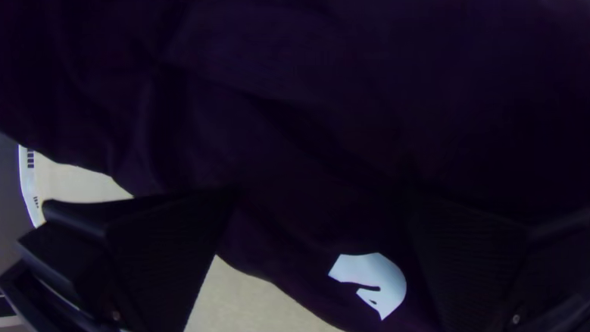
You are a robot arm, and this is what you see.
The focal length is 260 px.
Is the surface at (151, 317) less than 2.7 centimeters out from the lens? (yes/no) no
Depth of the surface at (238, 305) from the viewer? That's 16 centimeters.
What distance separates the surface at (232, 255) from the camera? Roughly 12 centimeters from the viewpoint.
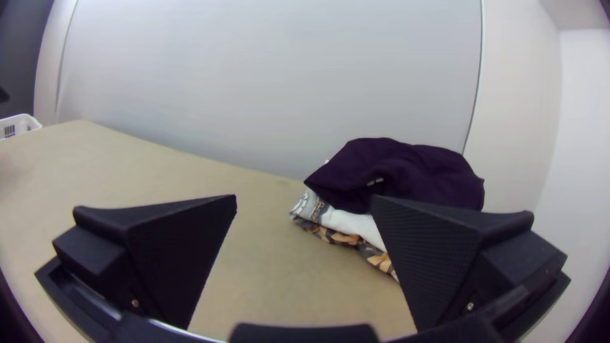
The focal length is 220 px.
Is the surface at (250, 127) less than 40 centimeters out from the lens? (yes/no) no
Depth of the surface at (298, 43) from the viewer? That's 55 centimeters.
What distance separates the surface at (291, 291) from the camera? Roughly 21 centimeters from the viewpoint.
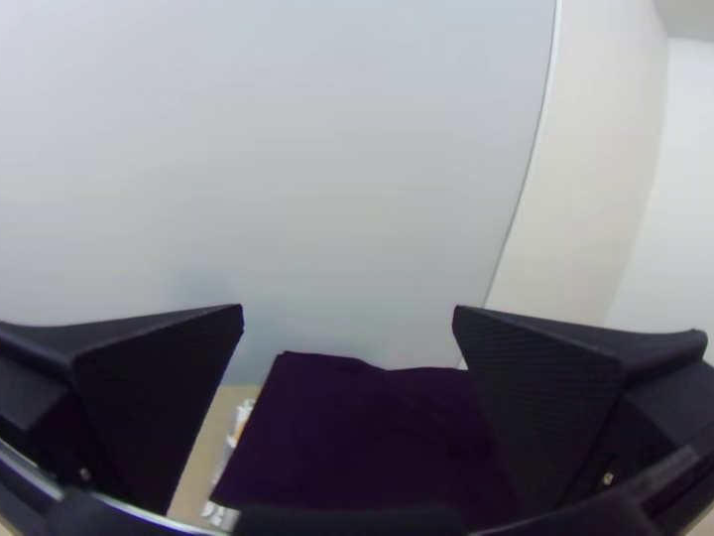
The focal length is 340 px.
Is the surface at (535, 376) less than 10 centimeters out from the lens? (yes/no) yes
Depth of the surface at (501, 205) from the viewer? That's 60 centimeters.
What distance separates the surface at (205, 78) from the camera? Roughly 32 centimeters from the viewpoint.
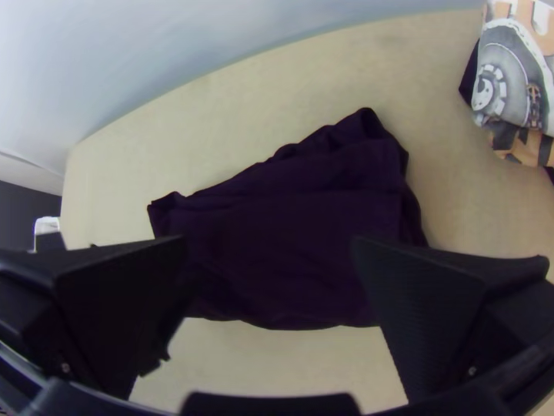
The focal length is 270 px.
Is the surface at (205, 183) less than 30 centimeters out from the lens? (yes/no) no
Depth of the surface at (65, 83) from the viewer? That's 37 centimeters.
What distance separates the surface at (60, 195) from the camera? Roughly 127 centimeters from the viewpoint.
